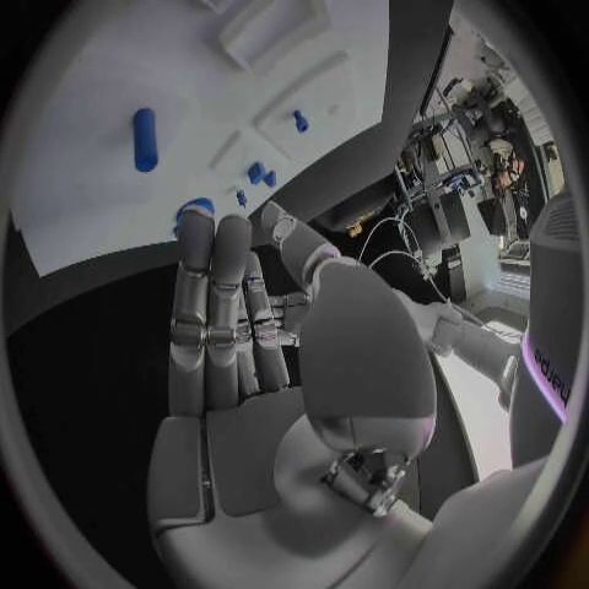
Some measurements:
What depth does the camera see pixel column 253, row 180 at? Answer: around 19.7 centimeters
How far apart, point to point, are pixel column 162, row 145 and pixel column 409, row 185? Answer: around 207.6 centimeters
depth of pixel column 301, row 140 Answer: around 19.2 centimeters
Tell me how much more distant pixel column 409, row 185 is than pixel column 306, row 162. Answer: around 111.4 centimeters
Pixel column 333, row 172 — depth? Answer: around 34.1 centimeters
What's the distance from my viewpoint to pixel column 216, row 131? Answer: around 12.2 centimeters
What depth does the camera see pixel column 162, row 145 at? Answer: around 9.6 centimeters
